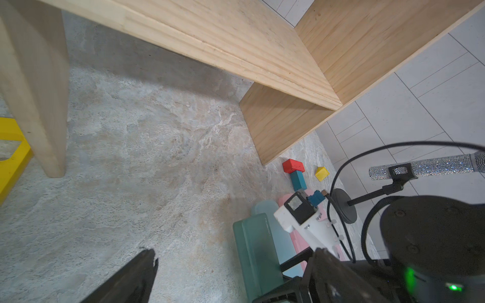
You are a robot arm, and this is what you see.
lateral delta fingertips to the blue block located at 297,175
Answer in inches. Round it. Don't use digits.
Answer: Seven inches right
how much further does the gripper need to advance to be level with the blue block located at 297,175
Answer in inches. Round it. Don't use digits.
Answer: Thirteen inches
